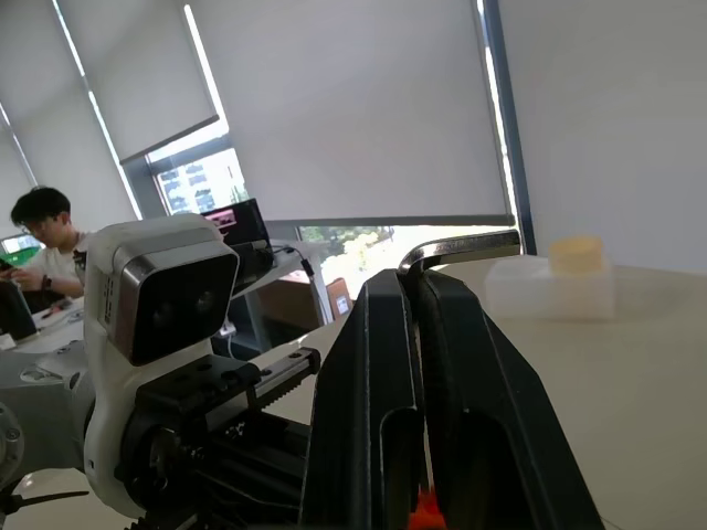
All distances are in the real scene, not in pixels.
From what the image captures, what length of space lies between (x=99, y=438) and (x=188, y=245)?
7.3 cm

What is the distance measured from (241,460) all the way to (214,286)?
59 millimetres

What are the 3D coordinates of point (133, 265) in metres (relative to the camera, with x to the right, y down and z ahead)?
(-0.067, 0.000, 0.136)

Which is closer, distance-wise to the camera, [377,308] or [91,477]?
[377,308]

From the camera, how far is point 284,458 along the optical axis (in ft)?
0.47

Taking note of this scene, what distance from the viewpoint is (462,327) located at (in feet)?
0.23

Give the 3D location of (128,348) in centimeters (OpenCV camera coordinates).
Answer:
(-7.1, 2.7, 14.1)

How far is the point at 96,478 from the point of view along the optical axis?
15.0 centimetres

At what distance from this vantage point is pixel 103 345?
147mm

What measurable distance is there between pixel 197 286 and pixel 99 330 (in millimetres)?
36

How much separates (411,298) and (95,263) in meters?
0.11

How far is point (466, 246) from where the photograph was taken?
0.298 feet

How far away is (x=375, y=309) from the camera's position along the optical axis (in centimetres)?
7.6

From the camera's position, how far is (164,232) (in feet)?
0.49

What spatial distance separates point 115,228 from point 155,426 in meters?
0.07

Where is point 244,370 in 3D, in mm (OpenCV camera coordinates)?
(-40, 41, 170)

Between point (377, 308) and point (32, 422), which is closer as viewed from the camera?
point (377, 308)

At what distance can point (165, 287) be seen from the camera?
0.14 metres

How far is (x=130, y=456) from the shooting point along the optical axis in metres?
0.15
